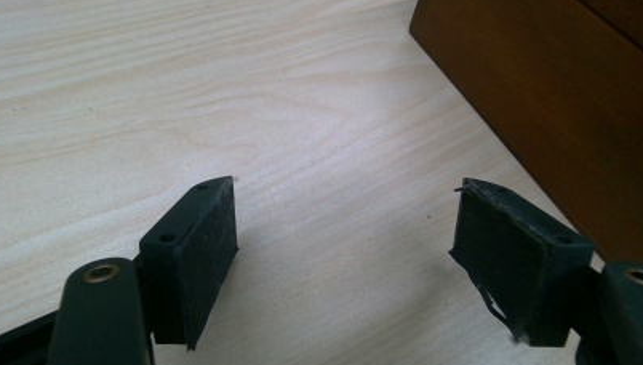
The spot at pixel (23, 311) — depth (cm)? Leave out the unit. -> 9.3
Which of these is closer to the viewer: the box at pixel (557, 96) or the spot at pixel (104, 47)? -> box at pixel (557, 96)
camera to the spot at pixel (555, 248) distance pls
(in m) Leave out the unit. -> 0.062
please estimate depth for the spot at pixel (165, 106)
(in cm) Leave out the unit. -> 13.1
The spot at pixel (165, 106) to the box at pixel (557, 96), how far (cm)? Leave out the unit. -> 13.4
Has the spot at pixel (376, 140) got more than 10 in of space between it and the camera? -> no
